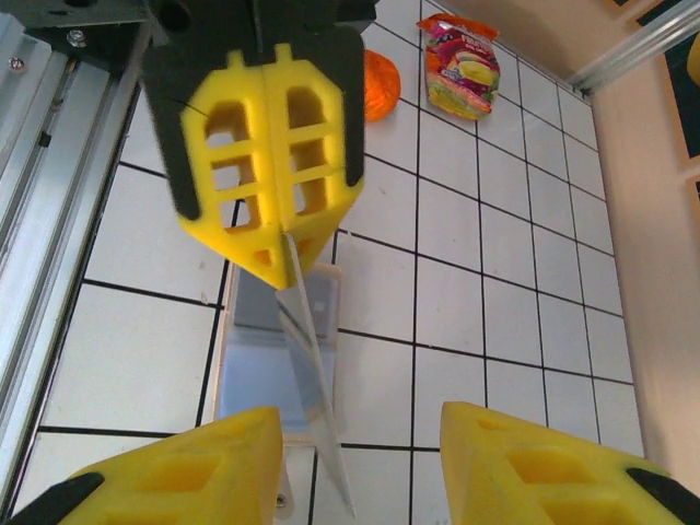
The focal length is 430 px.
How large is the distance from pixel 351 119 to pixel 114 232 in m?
0.278

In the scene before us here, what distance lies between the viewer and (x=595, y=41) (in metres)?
0.767

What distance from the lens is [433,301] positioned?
0.468m

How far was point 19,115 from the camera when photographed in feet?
1.028

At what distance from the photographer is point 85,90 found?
342 millimetres

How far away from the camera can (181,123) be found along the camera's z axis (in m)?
0.096

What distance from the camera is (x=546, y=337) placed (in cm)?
54.7

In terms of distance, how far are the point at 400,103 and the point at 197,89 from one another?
18.54 inches

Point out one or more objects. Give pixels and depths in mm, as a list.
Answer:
- small pale folding card holder (245,377): 339 mm

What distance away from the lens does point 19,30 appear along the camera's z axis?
327 mm

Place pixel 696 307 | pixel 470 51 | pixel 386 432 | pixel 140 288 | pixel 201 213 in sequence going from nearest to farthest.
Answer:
pixel 201 213
pixel 140 288
pixel 386 432
pixel 470 51
pixel 696 307

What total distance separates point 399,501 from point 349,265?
0.220m

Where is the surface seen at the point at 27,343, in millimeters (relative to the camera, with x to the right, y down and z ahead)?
(-210, 50, 279)

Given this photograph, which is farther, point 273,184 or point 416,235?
point 416,235

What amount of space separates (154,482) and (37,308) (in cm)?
28.3

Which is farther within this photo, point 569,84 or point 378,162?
point 569,84

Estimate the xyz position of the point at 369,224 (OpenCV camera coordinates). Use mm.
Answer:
(20, -44, 452)

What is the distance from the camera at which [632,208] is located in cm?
71.1
